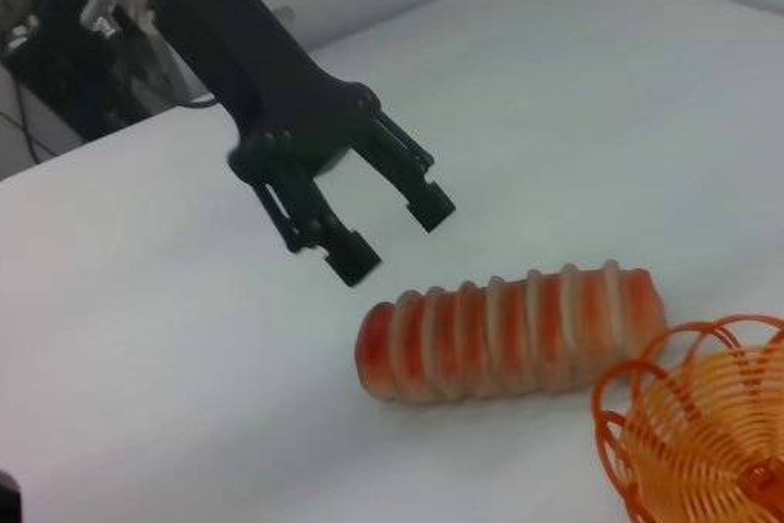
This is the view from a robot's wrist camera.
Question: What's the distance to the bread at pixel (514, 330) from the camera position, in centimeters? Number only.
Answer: 45.2

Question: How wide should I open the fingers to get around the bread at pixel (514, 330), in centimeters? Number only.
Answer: 6.0

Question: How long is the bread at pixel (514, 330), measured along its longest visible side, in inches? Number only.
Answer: 6.2

